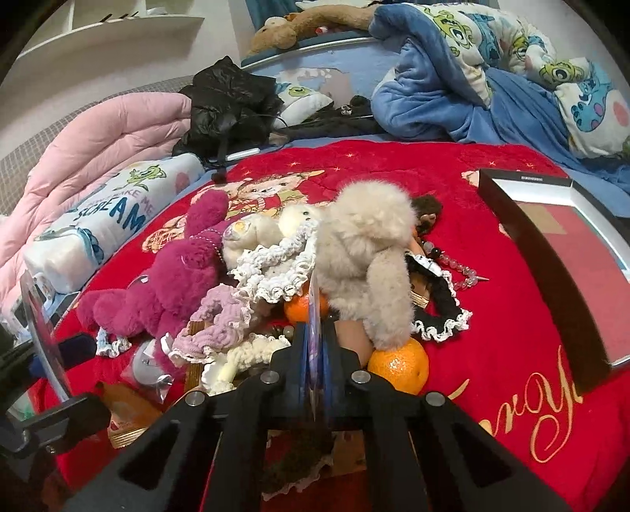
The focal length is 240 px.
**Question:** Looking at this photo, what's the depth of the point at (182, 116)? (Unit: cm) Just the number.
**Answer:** 83.5

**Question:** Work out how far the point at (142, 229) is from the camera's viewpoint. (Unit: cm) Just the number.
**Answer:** 46.5

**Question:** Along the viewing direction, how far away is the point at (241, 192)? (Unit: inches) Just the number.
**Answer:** 18.0

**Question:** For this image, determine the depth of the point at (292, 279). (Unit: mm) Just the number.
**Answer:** 154

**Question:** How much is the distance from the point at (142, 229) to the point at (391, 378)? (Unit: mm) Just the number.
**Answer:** 587

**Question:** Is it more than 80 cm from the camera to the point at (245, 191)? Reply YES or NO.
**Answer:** NO

